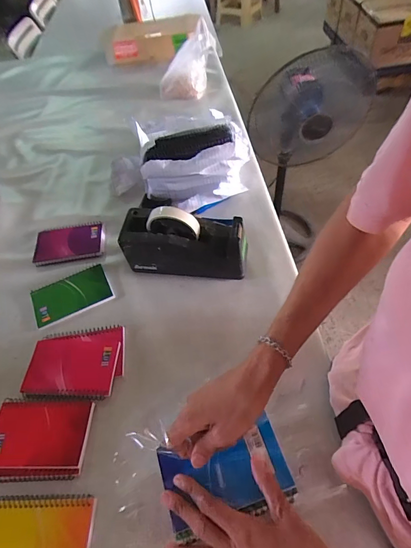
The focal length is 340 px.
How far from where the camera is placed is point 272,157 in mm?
1228

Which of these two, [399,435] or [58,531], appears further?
[58,531]

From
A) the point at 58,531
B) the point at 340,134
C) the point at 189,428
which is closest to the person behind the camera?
the point at 189,428

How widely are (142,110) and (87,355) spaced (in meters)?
0.763

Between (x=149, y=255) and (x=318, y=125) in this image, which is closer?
(x=149, y=255)

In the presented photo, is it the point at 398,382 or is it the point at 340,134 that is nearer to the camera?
the point at 398,382

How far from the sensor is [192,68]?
88.4 centimetres

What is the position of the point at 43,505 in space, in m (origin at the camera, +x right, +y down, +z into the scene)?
(-0.188, 0.269, 0.400)

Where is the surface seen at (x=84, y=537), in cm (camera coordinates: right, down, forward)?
(-13.3, 29.1, 38.1)

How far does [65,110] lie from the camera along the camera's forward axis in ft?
3.165

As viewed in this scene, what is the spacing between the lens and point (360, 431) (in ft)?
1.134

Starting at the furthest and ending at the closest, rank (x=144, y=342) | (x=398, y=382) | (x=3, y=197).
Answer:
(x=3, y=197), (x=144, y=342), (x=398, y=382)

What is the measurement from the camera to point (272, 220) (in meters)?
0.664

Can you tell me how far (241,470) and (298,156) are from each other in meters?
1.043

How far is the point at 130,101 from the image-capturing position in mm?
1016

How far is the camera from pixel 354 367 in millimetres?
384

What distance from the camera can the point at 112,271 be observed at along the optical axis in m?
0.607

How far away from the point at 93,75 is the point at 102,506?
3.724ft

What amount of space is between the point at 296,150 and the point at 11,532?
3.983 ft

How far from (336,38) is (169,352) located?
239.0cm

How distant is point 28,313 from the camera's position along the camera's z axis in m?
0.573

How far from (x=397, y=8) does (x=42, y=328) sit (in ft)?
7.585

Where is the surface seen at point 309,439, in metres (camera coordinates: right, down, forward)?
(0.129, 0.206, 0.429)
